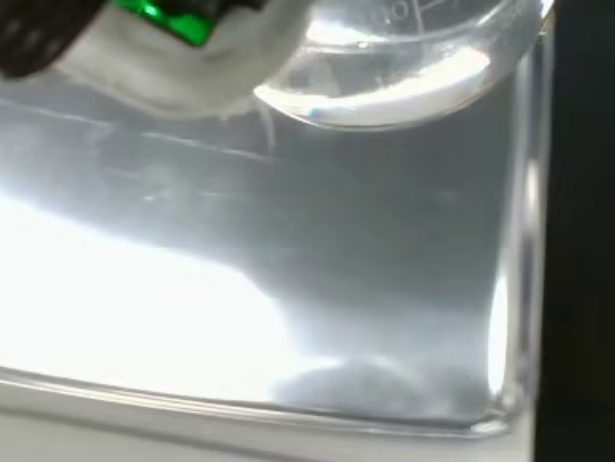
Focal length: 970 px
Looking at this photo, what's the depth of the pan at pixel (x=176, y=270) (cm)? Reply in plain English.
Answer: It's roughly 23.1 centimeters from the lens.
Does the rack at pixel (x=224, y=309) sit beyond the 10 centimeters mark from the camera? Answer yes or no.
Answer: I can't tell, because I don't see any rack.
